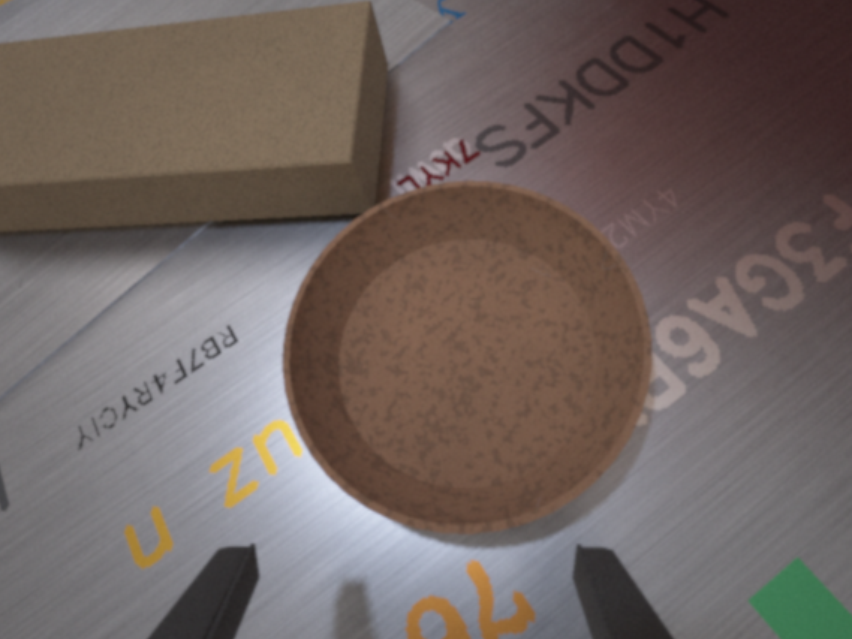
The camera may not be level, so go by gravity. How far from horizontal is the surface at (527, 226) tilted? 62 deg
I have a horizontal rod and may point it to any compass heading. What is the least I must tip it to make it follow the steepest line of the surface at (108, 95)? 0 deg
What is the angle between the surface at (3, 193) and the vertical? 1 deg
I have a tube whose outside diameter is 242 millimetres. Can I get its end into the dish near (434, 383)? No
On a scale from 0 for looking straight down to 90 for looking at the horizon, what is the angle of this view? 23 deg
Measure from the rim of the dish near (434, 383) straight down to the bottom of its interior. 21 millimetres
